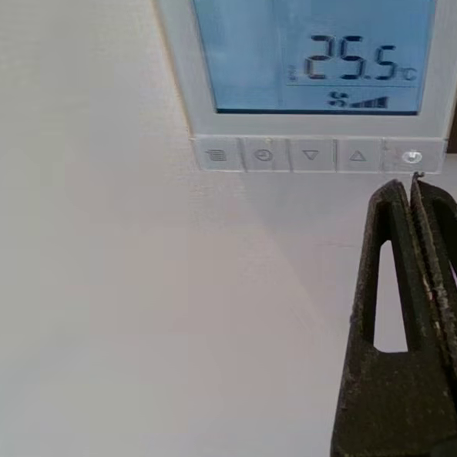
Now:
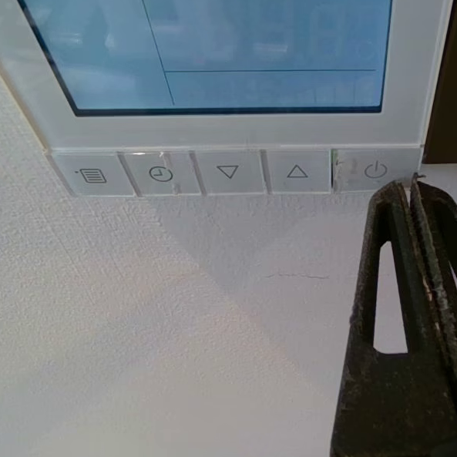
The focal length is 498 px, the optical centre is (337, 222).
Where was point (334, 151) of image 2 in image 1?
[384, 142]
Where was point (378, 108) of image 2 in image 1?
[416, 112]
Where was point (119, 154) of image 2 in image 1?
[238, 140]
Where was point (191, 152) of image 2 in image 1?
[287, 140]
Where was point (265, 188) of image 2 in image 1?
[334, 168]
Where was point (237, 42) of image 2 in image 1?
[329, 65]
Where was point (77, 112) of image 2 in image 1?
[217, 110]
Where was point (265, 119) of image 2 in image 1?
[340, 115]
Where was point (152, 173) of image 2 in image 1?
[258, 154]
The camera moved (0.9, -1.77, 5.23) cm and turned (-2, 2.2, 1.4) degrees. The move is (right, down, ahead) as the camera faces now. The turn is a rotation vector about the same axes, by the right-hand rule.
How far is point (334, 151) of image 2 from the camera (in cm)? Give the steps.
Same point in image 1: (384, 142)
Lens distortion: small
Corrected for the turn = (384, 142) rotated by (2, -2.2, -1.4) degrees = (363, 123)
Disparity in x = 363 − 334 = 29 px
Pixels from centre = 363 − 337 = 26 px
Depth = (focal length × move right − pixels from centre × move ahead) ÷ disparity = (498 × 0.9 − 26 × 5.23) ÷ 29 = (448.2 − 135.98) ÷ 29 = 312.22 ÷ 29 = 10.8 cm
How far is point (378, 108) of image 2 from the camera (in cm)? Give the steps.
Same point in image 1: (416, 112)
Lens distortion: small
Corrected for the turn = (416, 112) rotated by (2, -2.2, -1.4) degrees = (394, 93)
Disparity in x = 394 − 378 = 16 px
Pixels from centre = 394 − 337 = 57 px
Depth = (focal length × move right − pixels from centre × move ahead) ÷ disparity = (498 × 0.9 − 57 × 5.23) ÷ 16 = (448.2 − 298.11) ÷ 16 = 150.09 ÷ 16 = 9.4 cm
